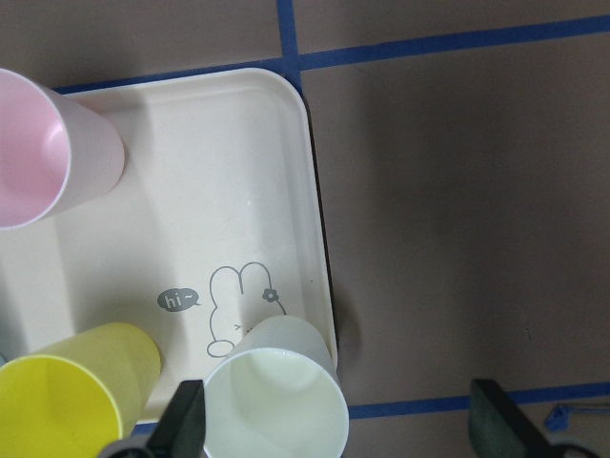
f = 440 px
How far does the white cup near [276, 405] lie from the point of view of this shot? In m, please. 0.293
teleop check: sideways distance from claw to the white cup near [276, 405]? In m, please. 0.034 left
The white cup near [276, 405] relative to the end effector axis, up/down, as seen from the wrist camera? In m, please. 0.073 down
